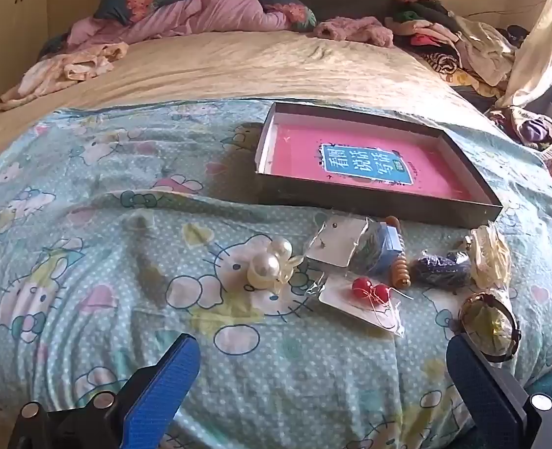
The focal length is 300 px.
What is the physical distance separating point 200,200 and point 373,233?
0.17 m

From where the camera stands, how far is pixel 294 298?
248 mm

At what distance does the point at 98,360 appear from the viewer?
7.69 inches

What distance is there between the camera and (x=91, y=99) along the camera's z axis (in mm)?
595

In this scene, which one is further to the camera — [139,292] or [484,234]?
[484,234]

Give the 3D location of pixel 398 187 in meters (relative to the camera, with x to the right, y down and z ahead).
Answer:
(0.155, -0.050, 0.366)

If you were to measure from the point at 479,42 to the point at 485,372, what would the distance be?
2.06 m

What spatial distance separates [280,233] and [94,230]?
19.6cm

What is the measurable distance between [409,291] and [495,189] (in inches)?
11.37

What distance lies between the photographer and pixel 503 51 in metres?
1.24

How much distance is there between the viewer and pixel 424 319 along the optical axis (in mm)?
236

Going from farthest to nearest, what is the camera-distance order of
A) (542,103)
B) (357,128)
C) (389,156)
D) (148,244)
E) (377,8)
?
1. (377,8)
2. (542,103)
3. (357,128)
4. (389,156)
5. (148,244)

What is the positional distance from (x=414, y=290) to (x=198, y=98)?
1.701ft

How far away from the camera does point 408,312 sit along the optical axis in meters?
0.24

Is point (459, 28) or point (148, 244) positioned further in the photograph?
point (459, 28)

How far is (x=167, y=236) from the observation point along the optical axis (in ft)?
0.92

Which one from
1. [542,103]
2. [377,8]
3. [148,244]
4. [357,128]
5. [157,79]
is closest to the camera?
[148,244]

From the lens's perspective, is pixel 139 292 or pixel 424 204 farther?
pixel 424 204

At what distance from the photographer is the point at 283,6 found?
129.9cm

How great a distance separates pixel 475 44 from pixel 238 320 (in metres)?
2.00

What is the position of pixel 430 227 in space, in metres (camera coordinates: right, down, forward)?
(0.178, 0.000, 0.320)

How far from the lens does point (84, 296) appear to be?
0.23m

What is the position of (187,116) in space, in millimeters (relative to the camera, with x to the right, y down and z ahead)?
(-155, -186, 483)
